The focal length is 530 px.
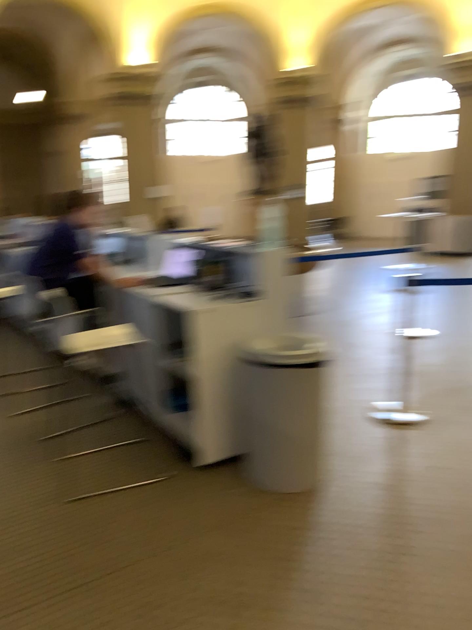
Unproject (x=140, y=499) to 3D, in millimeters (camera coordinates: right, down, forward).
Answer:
(-477, 916, 2588)

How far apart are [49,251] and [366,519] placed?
2338 millimetres

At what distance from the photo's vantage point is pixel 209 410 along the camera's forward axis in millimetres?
2818

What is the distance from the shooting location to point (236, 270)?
3529 mm

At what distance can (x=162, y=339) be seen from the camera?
3.35 metres

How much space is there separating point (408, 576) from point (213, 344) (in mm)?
1379

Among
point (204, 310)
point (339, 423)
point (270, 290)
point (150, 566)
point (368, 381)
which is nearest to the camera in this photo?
point (150, 566)

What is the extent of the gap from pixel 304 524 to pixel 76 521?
105cm

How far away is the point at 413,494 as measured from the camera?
2.62 m

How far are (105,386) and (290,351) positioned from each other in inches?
76.3

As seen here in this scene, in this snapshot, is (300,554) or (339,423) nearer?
(300,554)

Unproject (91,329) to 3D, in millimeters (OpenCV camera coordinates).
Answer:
(-801, 91, 2885)

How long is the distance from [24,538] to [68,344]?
2.90ft

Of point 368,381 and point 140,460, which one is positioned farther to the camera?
point 368,381

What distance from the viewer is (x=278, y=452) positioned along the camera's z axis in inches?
103

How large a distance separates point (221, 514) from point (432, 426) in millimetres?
1651

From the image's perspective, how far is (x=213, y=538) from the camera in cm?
229

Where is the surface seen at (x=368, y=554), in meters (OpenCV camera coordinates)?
(0.55, 1.00, 2.20)

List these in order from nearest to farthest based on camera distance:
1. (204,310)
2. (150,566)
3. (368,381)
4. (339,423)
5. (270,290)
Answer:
(150,566), (204,310), (270,290), (339,423), (368,381)

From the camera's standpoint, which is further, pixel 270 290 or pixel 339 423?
pixel 339 423

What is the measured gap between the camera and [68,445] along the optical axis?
316 centimetres

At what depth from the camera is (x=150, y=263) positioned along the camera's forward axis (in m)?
4.32

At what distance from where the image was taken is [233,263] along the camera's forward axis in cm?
359
